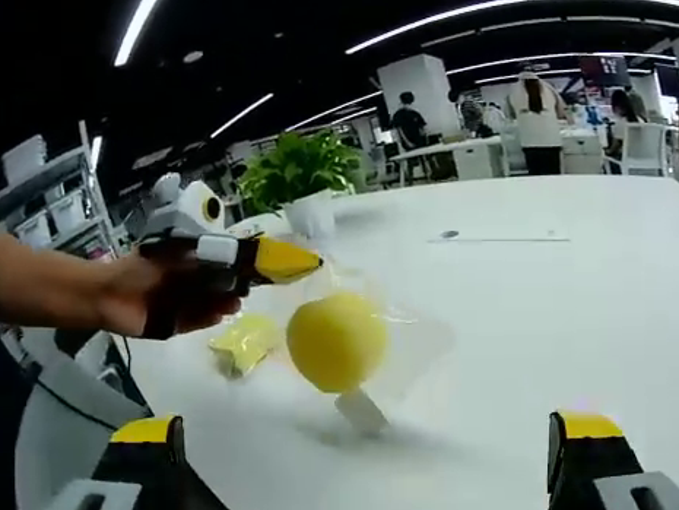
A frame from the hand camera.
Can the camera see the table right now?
Yes

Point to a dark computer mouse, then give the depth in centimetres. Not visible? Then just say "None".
None

